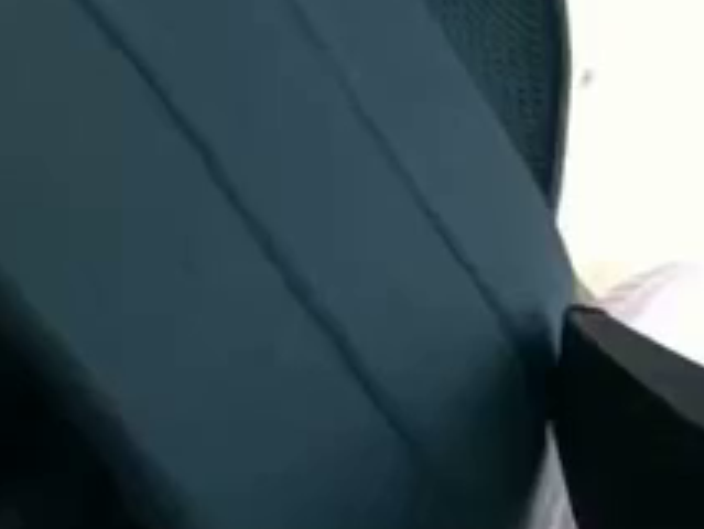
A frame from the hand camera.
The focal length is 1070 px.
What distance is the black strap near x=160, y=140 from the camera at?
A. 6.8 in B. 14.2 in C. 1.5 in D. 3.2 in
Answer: D. 3.2 in
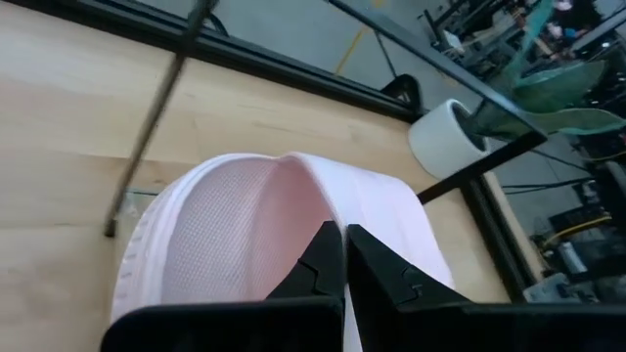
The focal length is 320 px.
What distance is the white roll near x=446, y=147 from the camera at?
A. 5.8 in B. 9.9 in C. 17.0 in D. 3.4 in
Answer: C. 17.0 in
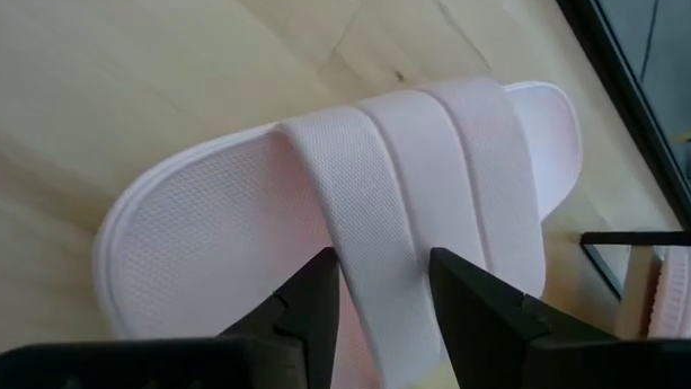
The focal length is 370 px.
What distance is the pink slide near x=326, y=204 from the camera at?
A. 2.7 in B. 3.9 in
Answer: B. 3.9 in
